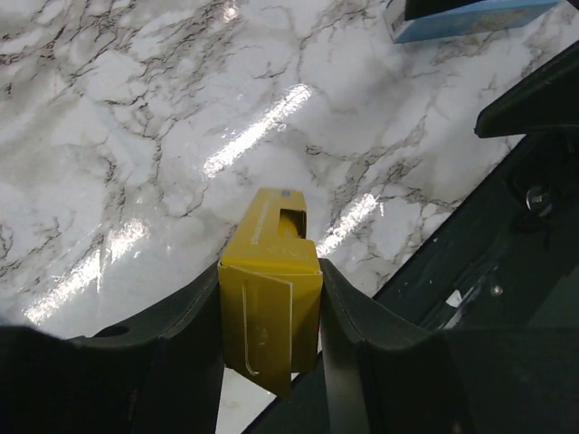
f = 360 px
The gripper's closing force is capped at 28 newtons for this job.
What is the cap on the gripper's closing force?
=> 28 newtons
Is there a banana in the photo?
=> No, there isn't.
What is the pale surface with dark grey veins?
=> A marble-look countertop
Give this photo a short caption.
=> Gripper holding a yellow box over marble
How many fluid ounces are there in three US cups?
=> Three US cups hold 24 US fluid ounces.
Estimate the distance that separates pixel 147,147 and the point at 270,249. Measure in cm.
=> Approx. 17.7 centimetres
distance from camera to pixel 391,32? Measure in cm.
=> Approx. 31.4 centimetres
